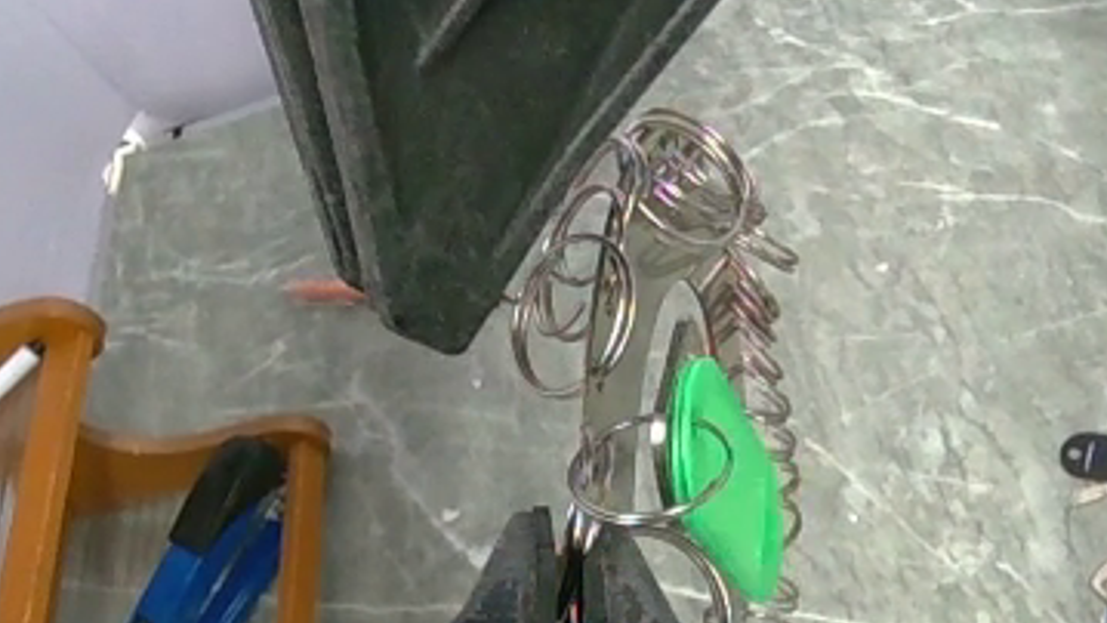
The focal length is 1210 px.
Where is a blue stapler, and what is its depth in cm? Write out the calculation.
Pixel: (226, 538)
Edge pixels: (161, 561), (255, 608)
Size in the image = sqrt((255 - 161)^2 + (608 - 561)^2) = 105 px
Actual size: about 5.5 cm
Depth = focal length * actual size / size in the image = 1210 * 5.5 / 105 = 63.4 cm
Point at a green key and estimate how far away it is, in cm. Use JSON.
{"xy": [738, 522], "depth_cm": 15.6}
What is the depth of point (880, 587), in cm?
52.8
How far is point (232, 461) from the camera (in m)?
0.613
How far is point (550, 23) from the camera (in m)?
0.136
